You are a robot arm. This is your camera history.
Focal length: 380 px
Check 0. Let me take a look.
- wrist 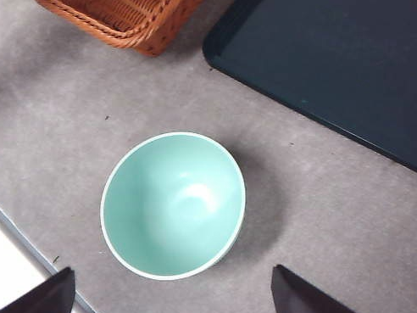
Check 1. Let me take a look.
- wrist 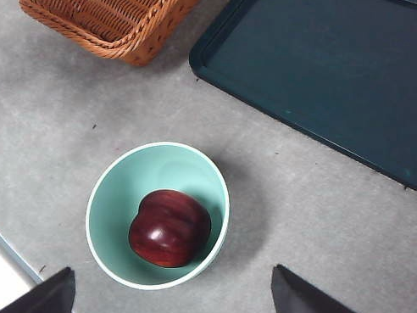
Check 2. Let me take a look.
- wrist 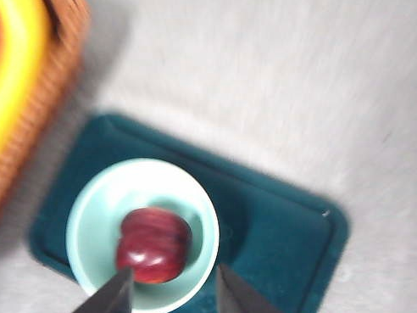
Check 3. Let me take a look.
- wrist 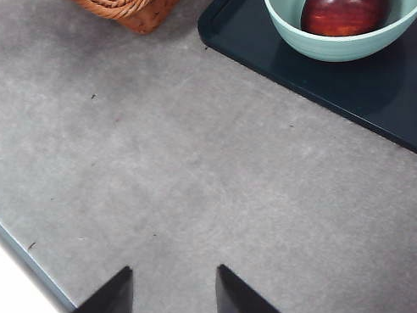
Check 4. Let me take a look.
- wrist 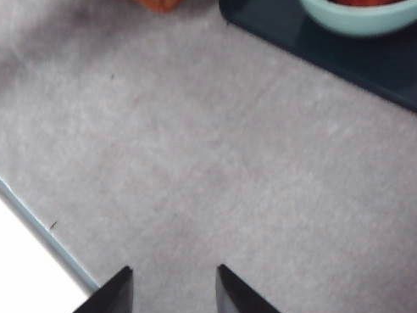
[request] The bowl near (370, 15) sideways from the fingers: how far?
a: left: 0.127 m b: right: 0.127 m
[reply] b: right: 0.127 m
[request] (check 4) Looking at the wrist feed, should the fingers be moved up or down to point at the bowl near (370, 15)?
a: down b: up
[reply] b: up
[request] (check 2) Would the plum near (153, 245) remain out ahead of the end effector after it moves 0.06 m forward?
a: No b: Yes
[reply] b: Yes
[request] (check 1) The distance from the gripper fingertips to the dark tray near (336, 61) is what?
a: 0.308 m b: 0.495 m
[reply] a: 0.308 m
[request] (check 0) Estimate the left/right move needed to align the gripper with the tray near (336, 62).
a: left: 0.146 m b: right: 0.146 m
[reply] b: right: 0.146 m
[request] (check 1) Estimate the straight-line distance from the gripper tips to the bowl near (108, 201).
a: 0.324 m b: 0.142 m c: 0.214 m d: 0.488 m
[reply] c: 0.214 m
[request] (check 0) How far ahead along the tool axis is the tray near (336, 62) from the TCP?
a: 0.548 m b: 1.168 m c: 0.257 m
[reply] c: 0.257 m
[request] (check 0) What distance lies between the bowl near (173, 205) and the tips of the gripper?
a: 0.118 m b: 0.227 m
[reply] b: 0.227 m
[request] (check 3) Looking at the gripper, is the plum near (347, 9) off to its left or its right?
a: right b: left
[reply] a: right
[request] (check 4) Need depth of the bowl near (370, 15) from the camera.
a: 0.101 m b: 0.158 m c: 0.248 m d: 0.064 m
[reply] c: 0.248 m
